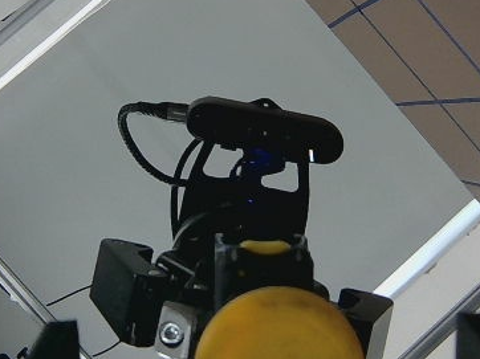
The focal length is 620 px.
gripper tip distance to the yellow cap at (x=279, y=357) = 2.5 cm
